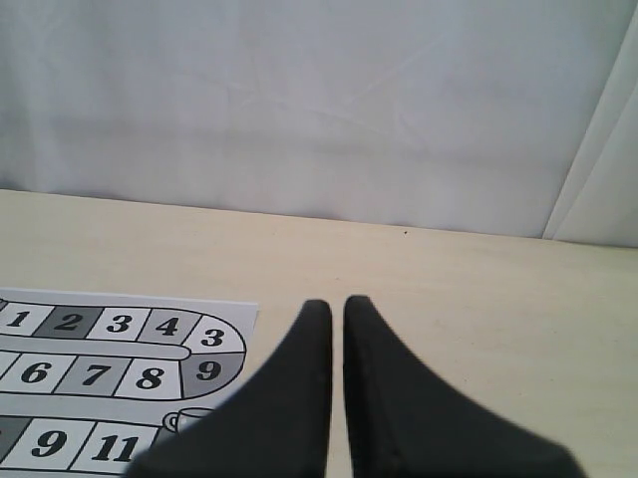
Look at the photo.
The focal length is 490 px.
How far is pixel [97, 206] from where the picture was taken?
70.4 cm
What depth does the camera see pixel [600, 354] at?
48.5 cm
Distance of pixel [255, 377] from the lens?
7.9 cm
